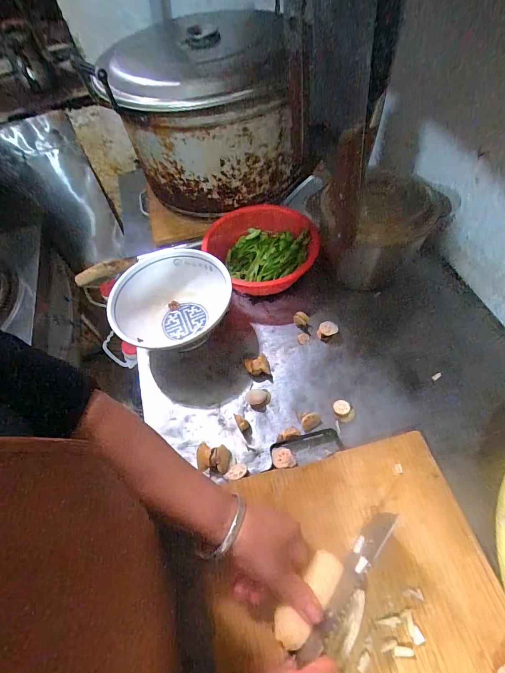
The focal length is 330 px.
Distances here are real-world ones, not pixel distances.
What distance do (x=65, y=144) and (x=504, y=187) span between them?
1.02 m

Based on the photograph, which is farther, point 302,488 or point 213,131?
point 213,131

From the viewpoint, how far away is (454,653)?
1.078 ft

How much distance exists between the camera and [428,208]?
0.51 meters

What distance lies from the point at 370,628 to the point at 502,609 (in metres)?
0.14

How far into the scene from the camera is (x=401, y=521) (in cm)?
38.8

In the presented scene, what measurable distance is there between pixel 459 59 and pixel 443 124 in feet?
0.34

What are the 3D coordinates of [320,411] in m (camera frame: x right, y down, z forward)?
(0.103, 0.113, 0.504)

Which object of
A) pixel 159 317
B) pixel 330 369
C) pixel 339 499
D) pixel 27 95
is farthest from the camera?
pixel 27 95

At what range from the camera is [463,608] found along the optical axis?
0.35 m

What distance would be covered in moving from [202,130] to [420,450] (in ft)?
1.98

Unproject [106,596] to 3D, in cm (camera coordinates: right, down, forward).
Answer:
(-10.9, 19.4, 24.9)

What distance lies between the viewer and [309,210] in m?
0.63

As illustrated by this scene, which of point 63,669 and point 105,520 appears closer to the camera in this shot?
point 63,669

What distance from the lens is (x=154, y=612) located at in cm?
27.0

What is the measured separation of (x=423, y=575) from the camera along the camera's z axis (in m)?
0.36

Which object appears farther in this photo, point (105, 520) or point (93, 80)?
point (93, 80)

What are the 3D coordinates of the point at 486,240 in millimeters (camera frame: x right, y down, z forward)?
(431, -176, 612)

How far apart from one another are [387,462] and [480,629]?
0.565 feet

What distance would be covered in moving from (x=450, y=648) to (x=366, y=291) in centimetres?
46.4

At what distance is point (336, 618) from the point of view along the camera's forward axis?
13.27 inches

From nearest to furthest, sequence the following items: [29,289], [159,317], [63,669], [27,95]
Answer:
[63,669]
[159,317]
[27,95]
[29,289]

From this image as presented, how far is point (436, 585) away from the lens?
35.8 centimetres
